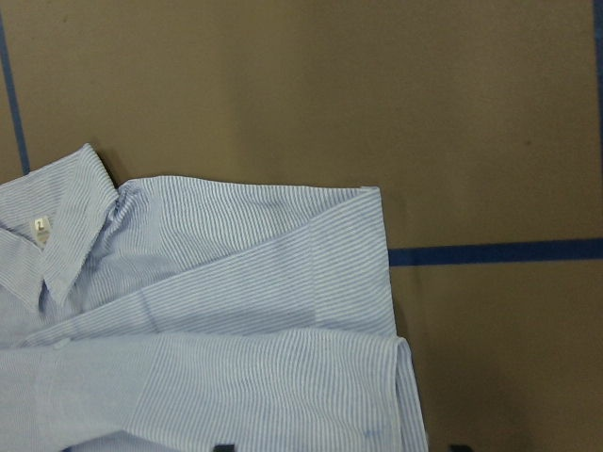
Find the depth of the spot at pixel (399, 97). Looks like 228 millimetres.
Find the depth of the spot at pixel (405, 275). Approximately 239 millimetres.
What is the distance between the camera and the spot at pixel (366, 406)? Around 224 millimetres.
Is the spot at pixel (425, 190) or is the spot at pixel (63, 48) the farther one from the camera? That's the spot at pixel (63, 48).
the depth at the spot at pixel (145, 272)? 308 millimetres.
Tell me the distance from the viewpoint to the spot at pixel (581, 335). The camera is 207 millimetres from the spot at pixel (581, 335).
